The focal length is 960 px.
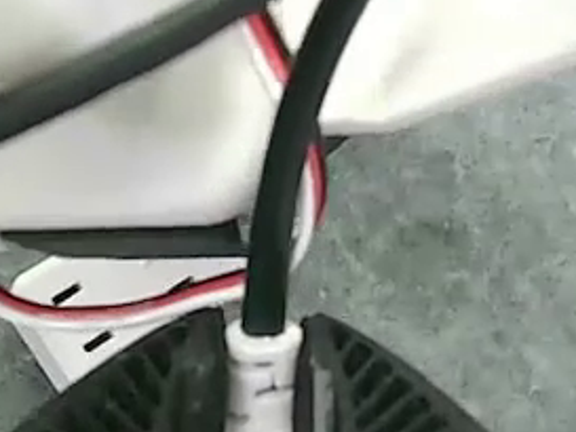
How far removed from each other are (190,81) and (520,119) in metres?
0.19

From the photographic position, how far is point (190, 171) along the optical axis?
113 mm

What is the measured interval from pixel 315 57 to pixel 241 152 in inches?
0.64

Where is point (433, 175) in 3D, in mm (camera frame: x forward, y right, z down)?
(263, 40, -11)

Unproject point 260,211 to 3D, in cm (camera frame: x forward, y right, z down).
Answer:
(11.9, -0.3, -0.1)

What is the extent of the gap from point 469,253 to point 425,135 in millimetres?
35

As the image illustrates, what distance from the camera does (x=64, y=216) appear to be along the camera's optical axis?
11.6 cm

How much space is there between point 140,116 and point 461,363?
0.17 meters

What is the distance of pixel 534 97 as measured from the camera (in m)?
0.28

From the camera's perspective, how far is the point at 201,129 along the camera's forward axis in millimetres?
110

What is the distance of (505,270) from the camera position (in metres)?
0.26

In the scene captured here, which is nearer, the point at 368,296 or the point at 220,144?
the point at 220,144

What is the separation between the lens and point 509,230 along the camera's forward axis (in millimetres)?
265

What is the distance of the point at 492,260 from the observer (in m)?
0.26

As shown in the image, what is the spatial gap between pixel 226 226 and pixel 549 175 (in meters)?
0.17

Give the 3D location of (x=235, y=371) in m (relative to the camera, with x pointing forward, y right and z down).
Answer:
(0.130, -0.007, 0.021)

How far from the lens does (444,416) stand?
10.9 centimetres

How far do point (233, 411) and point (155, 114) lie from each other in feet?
0.15

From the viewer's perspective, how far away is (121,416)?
0.11 metres
